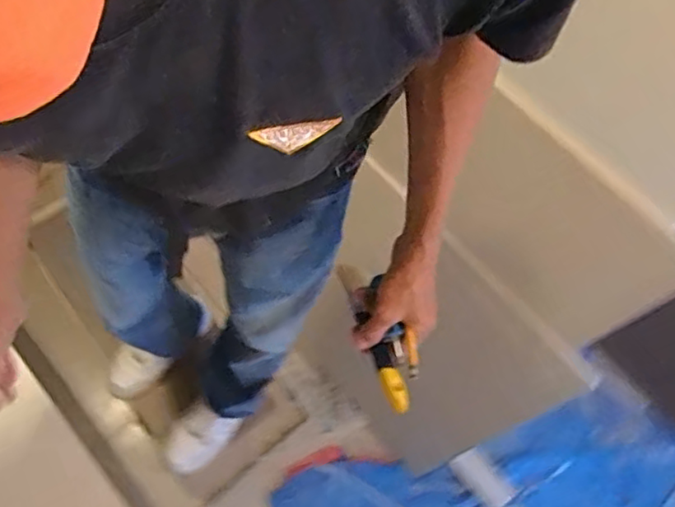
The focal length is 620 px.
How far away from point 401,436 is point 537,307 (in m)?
0.72

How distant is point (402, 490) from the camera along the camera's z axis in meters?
1.76

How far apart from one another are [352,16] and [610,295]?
101.2 centimetres

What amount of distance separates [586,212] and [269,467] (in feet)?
3.62

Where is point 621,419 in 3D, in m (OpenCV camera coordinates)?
(0.801, 0.474, 1.921)

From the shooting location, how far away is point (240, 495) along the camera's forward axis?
67.19 inches

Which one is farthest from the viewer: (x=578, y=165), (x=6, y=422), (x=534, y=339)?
(x=534, y=339)

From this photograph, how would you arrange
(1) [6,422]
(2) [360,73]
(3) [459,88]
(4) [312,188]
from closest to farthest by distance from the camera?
1. (2) [360,73]
2. (3) [459,88]
3. (4) [312,188]
4. (1) [6,422]

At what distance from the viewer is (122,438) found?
168.9 centimetres

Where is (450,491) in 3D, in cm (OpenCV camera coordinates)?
(30.4, 65.6, 177.7)

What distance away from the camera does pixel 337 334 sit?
6.032ft

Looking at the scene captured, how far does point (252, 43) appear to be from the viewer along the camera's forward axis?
8.72 inches

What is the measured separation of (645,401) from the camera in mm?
1965

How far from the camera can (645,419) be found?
1914 mm

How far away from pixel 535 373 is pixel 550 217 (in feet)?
0.99

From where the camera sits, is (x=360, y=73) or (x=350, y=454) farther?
(x=350, y=454)

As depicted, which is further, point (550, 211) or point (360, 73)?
point (550, 211)

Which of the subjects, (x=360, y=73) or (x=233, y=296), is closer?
(x=360, y=73)

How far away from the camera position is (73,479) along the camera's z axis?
807mm

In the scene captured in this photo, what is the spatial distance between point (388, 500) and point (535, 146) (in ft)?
3.50

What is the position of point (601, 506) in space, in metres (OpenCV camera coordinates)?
(0.708, 0.690, 1.823)

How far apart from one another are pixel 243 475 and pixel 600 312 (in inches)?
41.71

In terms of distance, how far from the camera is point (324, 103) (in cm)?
27.4
